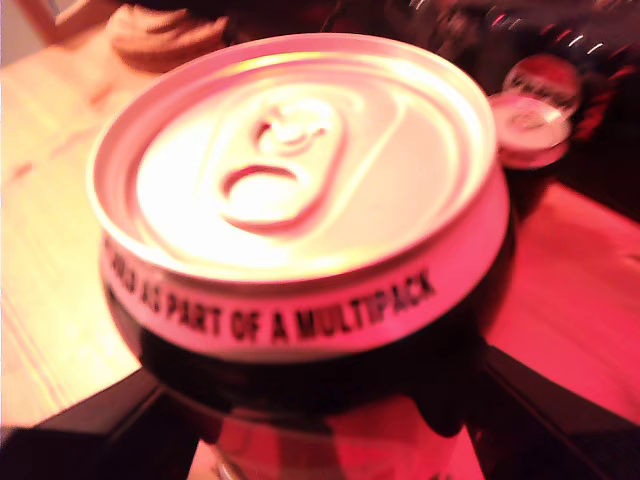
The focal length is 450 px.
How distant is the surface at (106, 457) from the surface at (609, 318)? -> It comes to 33.0 cm.
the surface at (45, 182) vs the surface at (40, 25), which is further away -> The surface at (40, 25) is the more distant one.
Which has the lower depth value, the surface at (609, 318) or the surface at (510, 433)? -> The surface at (510, 433) is closest.
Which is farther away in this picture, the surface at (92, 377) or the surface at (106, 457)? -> Probably the surface at (92, 377).
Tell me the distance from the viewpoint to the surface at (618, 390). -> Somewhere near 28.0 cm.
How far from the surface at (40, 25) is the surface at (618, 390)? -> Close to 82.0 cm.
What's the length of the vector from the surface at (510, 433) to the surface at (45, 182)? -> I'd say 51.2 cm.
